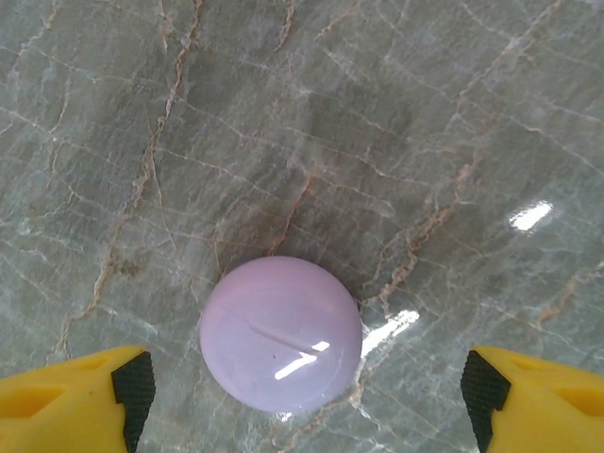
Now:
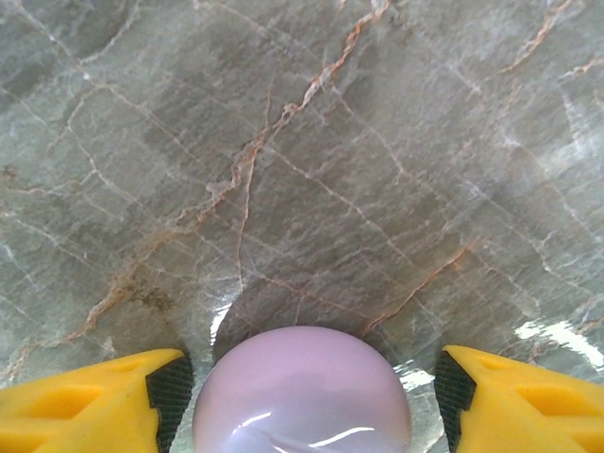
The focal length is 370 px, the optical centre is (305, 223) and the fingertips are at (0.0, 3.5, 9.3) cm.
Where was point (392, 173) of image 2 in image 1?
[236, 138]
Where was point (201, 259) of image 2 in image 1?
[144, 232]
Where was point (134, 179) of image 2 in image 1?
[93, 191]
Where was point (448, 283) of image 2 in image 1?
[311, 206]
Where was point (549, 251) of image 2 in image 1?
[375, 160]
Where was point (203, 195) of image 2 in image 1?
[132, 189]
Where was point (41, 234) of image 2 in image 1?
[57, 240]
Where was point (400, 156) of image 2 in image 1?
[236, 126]
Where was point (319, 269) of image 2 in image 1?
[217, 219]
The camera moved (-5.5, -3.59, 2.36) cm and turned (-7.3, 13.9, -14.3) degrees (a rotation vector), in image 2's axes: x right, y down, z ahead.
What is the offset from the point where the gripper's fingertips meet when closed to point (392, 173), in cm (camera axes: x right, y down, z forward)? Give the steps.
In image 1: (236, 138)
Lens distortion: small
With the camera's turn undone = (236, 138) rotated by (7.3, -13.9, 14.3) degrees = (165, 50)
Parallax in x = 165 − 392 = -227 px
Pixels from centre = 165 − 305 = -140 px
Depth = (focal length × move right − pixels from centre × move ahead) ÷ parallax = (370 × (-5.5) − (-140) × 2.36) ÷ (-227) = (-2035 − (-330.4)) ÷ (-227) = -1704.6 ÷ (-227) = 7.5 cm
Right of the camera = (x − centre x) × depth ÷ focal length = (392 − 305) × 7.5 ÷ 370 = 1.8 cm
Down from the camera = (y − centre y) × depth ÷ focal length = (173 − 223) × 7.5 ÷ 370 = -1.0 cm
Offset = (right, down, depth) − fingertips = (1.8, -1.0, 7.5) − (0.0, 3.5, 9.3) = (1.8, -4.5, -1.8) cm
If I closed now, would that point be between the fingertips? no
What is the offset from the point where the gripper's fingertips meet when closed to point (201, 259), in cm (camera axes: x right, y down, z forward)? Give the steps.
In image 1: (144, 232)
Lens distortion: small
With the camera's turn undone = (144, 232) rotated by (7.3, -13.9, 14.3) degrees = (30, 123)
Parallax in x = 30 − 201 = -171 px
Pixels from centre = 30 − 305 = -275 px
Depth = (focal length × move right − pixels from centre × move ahead) ÷ parallax = (370 × (-5.5) − (-275) × 2.36) ÷ (-171) = (-2035 − (-649)) ÷ (-171) = -1386 ÷ (-171) = 8.1 cm
Right of the camera = (x − centre x) × depth ÷ focal length = (201 − 305) × 8.1 ÷ 370 = -2.3 cm
Down from the camera = (y − centre y) × depth ÷ focal length = (259 − 223) × 8.1 ÷ 370 = 0.8 cm
Offset = (right, down, depth) − fingertips = (-2.3, 0.8, 8.1) − (0.0, 3.5, 9.3) = (-2.3, -2.7, -1.2) cm
If I closed now, would that point be between the fingertips? no
